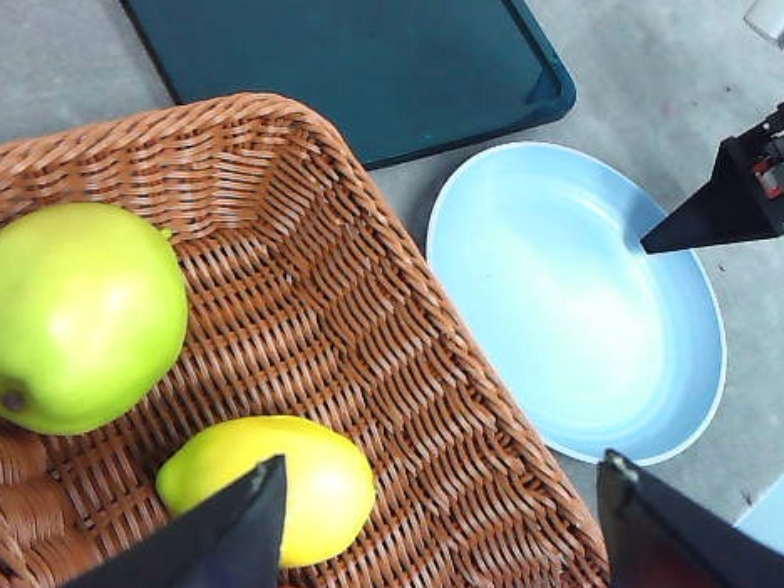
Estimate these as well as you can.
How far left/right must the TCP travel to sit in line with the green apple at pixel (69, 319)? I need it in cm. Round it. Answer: The TCP must translate sideways to align with the green apple at pixel (69, 319), by 12cm left.
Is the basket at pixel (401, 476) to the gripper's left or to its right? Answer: To bring the tool in line with the basket at pixel (401, 476), nudge it left.
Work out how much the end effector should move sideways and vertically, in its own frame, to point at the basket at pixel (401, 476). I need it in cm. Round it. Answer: To line the gripper up with the basket at pixel (401, 476) in its own frame, it should move 2cm left and 12cm down.
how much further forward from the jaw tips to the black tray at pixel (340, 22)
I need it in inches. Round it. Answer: The axial distance from the jaws to the black tray at pixel (340, 22) is 15in.
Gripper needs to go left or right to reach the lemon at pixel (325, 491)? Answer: To center on the lemon at pixel (325, 491), the arm must translate left.
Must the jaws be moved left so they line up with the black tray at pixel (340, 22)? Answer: Yes
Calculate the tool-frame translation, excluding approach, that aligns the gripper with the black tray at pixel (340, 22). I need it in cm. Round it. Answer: The alignment correction needed for the black tray at pixel (340, 22) in the gripper's frame is 6cm left and 8cm up.
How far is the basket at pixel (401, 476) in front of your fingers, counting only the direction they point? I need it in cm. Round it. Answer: The fingertips would draw even with the basket at pixel (401, 476) after a forward move of 19cm.
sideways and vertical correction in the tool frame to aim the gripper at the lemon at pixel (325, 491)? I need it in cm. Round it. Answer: In the gripper frame, pointing the fingers straight at the lemon at pixel (325, 491) calls for a shift of 4cm left and 8cm down.
